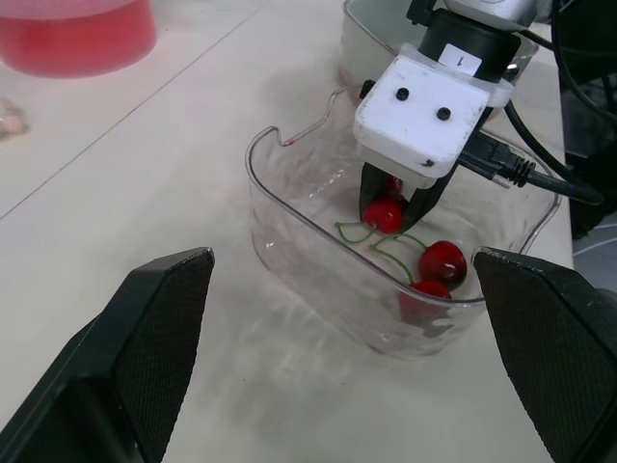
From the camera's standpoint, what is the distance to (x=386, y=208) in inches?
9.90

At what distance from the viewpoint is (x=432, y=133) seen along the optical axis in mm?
146

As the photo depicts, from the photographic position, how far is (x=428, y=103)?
5.95 inches

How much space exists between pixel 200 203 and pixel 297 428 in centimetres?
16.8

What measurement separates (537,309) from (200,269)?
7.3cm

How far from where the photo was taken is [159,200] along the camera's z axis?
0.281 metres

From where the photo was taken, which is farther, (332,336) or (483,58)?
(332,336)

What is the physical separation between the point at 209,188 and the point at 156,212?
4.3 cm

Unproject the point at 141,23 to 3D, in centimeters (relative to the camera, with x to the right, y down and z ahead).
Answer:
(-17.8, -21.7, 39.6)

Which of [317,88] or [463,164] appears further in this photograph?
[317,88]

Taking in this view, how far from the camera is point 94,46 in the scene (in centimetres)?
36.6

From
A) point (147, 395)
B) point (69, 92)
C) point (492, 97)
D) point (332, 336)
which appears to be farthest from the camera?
point (69, 92)

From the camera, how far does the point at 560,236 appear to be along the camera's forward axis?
283mm

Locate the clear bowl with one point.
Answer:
(299, 221)

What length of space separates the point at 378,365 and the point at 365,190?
11.1cm

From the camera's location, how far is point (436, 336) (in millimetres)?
226

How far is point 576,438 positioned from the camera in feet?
0.207

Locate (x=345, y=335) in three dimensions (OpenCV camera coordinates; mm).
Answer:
(21, 62, 225)
